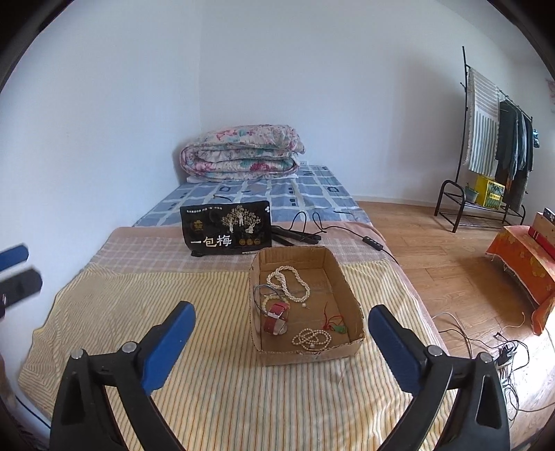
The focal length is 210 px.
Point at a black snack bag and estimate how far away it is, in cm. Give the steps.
Position in the image: (214, 229)
Opposite edges: (224, 203), (227, 254)
Span in the image = sqrt((227 - 224)^2 + (254 - 203)^2) = 51 px
Physical span ≈ 13.5 cm
Depth = focal length * physical span / span in the image = 210 * 13.5 / 51 = 55.6 cm
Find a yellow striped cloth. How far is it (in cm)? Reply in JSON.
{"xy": [218, 400], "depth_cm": 24.9}
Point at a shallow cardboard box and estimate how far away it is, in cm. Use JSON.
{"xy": [316, 265], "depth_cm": 50.7}
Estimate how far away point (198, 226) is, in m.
0.53
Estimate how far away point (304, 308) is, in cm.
40.7
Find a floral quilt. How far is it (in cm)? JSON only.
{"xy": [247, 152], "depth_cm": 116.3}
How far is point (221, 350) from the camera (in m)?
0.33
